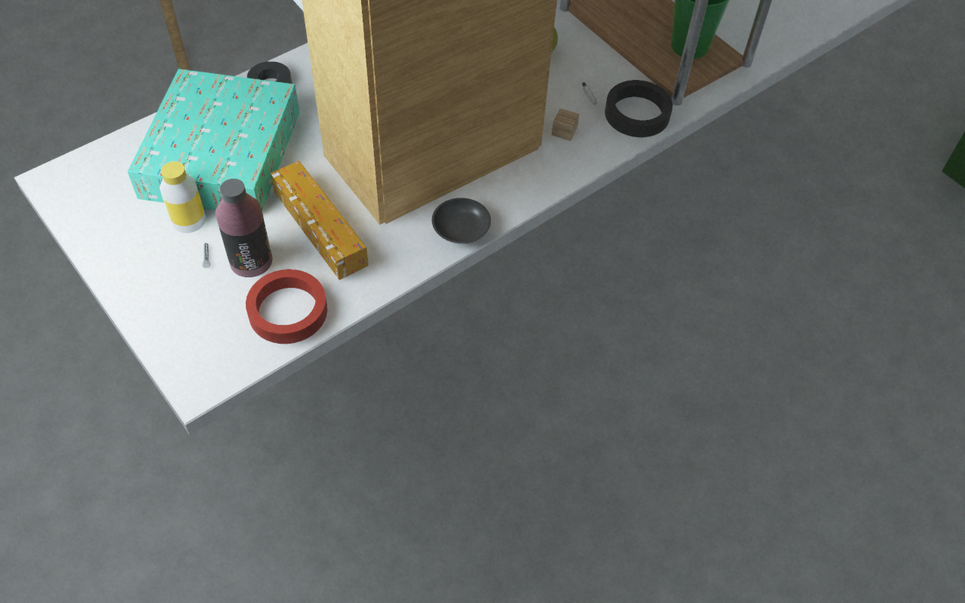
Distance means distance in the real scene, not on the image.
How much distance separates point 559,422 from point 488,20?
43.24 inches

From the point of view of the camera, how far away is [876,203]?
252.5 centimetres

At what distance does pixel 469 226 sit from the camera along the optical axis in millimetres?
1394

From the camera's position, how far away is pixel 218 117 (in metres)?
1.429

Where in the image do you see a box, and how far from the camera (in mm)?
(320, 220), 1345 mm

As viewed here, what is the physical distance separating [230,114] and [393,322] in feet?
2.986

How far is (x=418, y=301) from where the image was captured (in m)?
2.308

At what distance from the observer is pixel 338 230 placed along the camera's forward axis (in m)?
1.336

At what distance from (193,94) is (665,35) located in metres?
0.751

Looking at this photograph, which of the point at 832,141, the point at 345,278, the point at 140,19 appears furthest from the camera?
the point at 140,19

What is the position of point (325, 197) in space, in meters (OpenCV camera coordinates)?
(-0.214, -0.142, 1.369)

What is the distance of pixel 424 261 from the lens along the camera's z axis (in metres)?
1.362

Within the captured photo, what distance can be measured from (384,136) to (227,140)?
27.1 centimetres

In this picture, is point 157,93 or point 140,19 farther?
point 140,19

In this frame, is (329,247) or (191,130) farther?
(191,130)

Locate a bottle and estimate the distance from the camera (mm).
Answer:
(243,230), 1259 mm

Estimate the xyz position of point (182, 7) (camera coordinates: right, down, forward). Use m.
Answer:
(-0.865, -0.848, 2.891)

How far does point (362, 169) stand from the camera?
4.432ft

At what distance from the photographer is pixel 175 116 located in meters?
1.428
